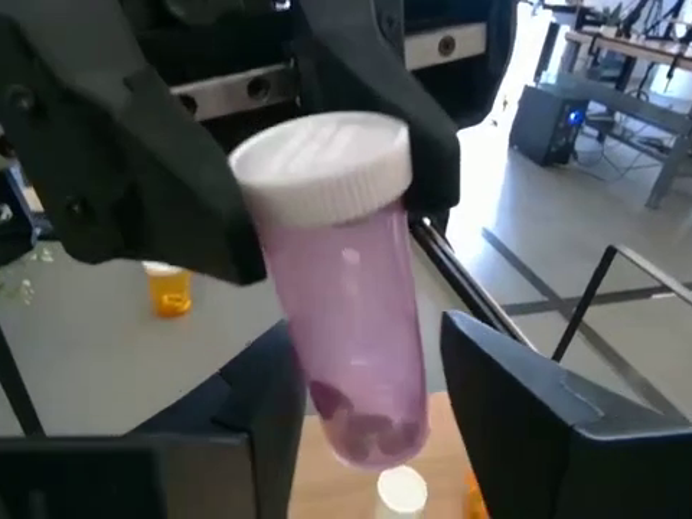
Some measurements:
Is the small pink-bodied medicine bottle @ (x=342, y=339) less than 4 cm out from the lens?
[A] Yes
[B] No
B
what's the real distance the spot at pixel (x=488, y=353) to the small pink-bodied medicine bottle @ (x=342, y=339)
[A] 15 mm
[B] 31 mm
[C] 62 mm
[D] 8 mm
B
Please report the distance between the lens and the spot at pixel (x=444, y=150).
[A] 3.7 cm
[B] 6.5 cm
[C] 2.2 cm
B
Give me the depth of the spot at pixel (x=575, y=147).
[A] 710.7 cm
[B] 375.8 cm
B
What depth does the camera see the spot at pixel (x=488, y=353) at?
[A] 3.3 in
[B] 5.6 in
A
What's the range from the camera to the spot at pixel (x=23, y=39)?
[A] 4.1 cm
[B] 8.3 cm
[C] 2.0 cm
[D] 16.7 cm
B
